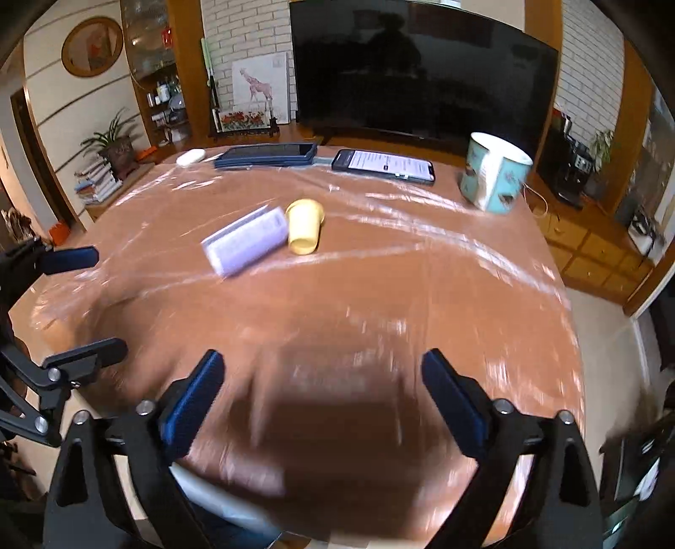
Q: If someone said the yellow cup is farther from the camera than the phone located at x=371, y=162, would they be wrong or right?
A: Wrong
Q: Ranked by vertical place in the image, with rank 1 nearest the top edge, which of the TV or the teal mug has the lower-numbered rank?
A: The TV
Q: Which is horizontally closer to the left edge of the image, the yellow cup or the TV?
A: The yellow cup
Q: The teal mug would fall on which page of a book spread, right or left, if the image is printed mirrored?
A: Left
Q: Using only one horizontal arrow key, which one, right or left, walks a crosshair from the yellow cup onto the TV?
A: Right
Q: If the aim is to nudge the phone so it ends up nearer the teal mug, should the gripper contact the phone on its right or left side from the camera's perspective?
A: Left
